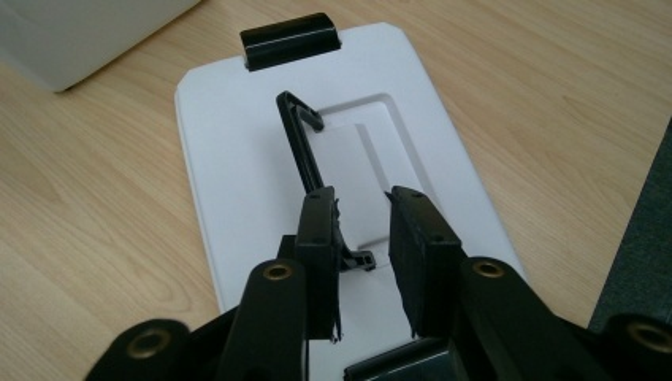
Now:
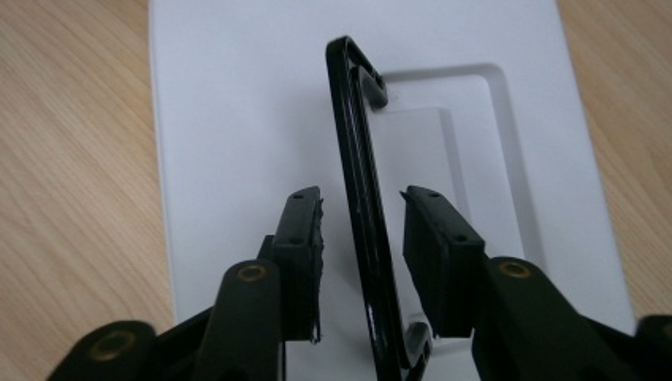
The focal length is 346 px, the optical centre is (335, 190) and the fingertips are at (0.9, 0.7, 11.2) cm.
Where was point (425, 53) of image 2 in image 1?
[344, 92]
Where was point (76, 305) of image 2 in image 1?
[148, 288]
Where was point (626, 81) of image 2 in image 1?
[477, 85]
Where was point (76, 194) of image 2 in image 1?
[140, 218]
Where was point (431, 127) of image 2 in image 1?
[354, 136]
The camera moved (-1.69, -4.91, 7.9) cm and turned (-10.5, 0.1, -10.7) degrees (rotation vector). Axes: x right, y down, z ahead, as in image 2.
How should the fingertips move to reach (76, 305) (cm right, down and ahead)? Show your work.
Same point in image 1: (148, 288)
Lens distortion: small
With the camera's turn undone = (148, 288) rotated by (10.5, -0.1, 10.7) degrees = (143, 187)
Shift in y = 187 − 305 = -118 px
Pixels from centre = 187 − 190 = -3 px
Depth = (focal length × move down − pixels from centre × move ahead) ÷ shift = (346 × (-4.91) − (-3) × 7.9) ÷ (-118) = (-1698.86 − (-23.7)) ÷ (-118) = -1675.16 ÷ (-118) = 14.2 cm
Right of the camera = (x − centre x) × depth ÷ focal length = (76 − 335) × 14.2 ÷ 346 = -10.6 cm
Down from the camera = (y − centre y) × depth ÷ focal length = (305 − 190) × 14.2 ÷ 346 = 4.7 cm
From the fingertips = (right, down, depth) − fingertips = (-10.6, 4.7, 14.2) − (0.9, 0.7, 11.2) = (-11.5, 4.0, 3.0) cm
Between the fingers? no
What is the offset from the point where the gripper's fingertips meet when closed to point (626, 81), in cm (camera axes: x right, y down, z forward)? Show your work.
Same point in image 1: (477, 85)
Lens distortion: small
With the camera's turn undone = (477, 85) rotated by (10.5, -0.1, 10.7) degrees = (510, 43)
Shift in x = 510 − 626 = -116 px
Pixels from centre = 510 − 335 = 175 px
Depth = (focal length × move right − pixels from centre × move ahead) ÷ shift = (346 × (-1.69) − 175 × 7.9) ÷ (-116) = (-584.74 − 1382.5) ÷ (-116) = -1967.24 ÷ (-116) = 17.0 cm
Right of the camera ≈ 14.5 cm
Down from the camera ≈ -5.4 cm
From the fingertips = (right, down, depth) − fingertips = (14.5, -5.4, 17.0) − (0.9, 0.7, 11.2) = (13.6, -6.1, 5.8) cm
Between the fingers? no
